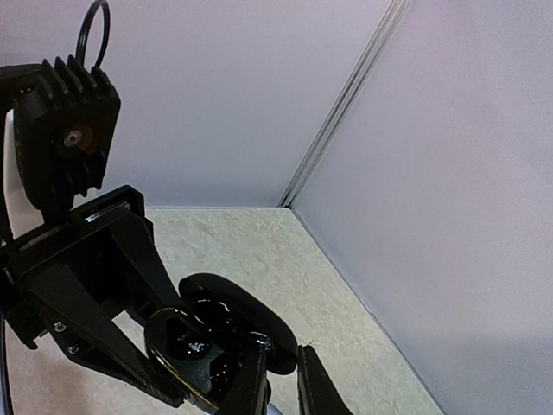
The case at x=186, y=350 appears at a camera distance of 9.5 cm.
Looking through the camera, pixel x=426, y=188 is about 57.3 cm away.
The distance from pixel x=348, y=370 to the case at x=186, y=350 is 49.9 cm.
The distance between the lens and pixel x=431, y=17 is 53.1 cm.
Looking through the camera, pixel x=348, y=370 is about 48.8 cm away.
Between pixel x=397, y=43 and pixel x=230, y=35, the greater distance from the camera belongs to pixel x=397, y=43.
